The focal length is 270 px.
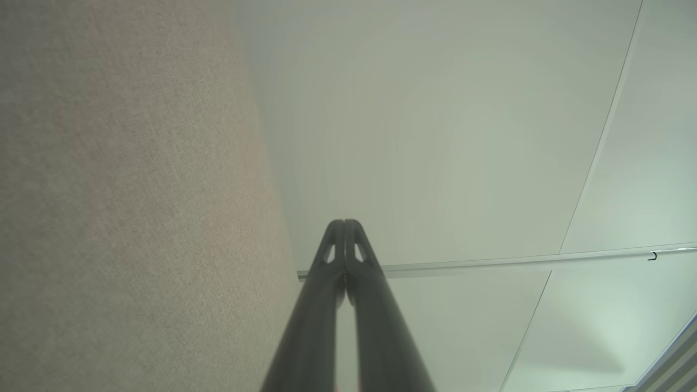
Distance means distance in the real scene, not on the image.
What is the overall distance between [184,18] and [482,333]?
1.39 metres

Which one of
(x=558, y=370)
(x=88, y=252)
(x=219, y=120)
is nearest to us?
(x=88, y=252)

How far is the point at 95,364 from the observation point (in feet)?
0.45

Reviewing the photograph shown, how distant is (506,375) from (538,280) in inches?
22.06

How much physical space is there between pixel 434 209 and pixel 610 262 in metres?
0.68

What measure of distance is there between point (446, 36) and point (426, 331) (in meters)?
1.10

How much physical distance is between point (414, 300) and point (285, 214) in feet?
2.03

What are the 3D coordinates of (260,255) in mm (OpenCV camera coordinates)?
(-118, 61, 355)

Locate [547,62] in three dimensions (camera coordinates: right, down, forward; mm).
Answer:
(498, -368, 648)

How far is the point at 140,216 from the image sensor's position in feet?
0.56

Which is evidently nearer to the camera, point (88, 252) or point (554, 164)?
point (88, 252)

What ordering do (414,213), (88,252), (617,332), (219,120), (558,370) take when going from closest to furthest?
1. (88,252)
2. (219,120)
3. (414,213)
4. (617,332)
5. (558,370)

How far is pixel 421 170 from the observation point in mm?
809

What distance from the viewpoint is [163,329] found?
0.18m

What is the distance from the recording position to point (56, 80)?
12.3 cm

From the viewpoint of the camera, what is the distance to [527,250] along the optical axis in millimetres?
930

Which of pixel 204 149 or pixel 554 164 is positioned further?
pixel 554 164

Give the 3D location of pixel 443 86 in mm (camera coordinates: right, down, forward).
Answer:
(248, -322, 695)

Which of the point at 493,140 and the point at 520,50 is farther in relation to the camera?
the point at 493,140

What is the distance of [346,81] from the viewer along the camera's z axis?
0.69m

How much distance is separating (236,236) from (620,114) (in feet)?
3.23

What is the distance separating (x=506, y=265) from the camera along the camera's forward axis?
97.3 cm

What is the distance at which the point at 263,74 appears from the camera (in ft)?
2.24
